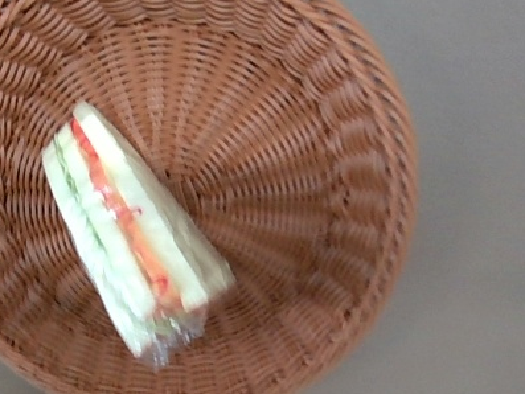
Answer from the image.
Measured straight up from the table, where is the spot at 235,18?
about 0.8 inches

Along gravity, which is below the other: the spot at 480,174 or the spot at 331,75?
the spot at 480,174

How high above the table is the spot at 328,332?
about 1.8 inches

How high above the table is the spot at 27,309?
about 1.0 inches

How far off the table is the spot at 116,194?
about 2.9 inches

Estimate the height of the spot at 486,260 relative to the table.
about 0.0 inches

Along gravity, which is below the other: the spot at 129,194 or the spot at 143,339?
the spot at 129,194

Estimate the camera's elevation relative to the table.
about 13.7 inches

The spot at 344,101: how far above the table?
about 1.2 inches

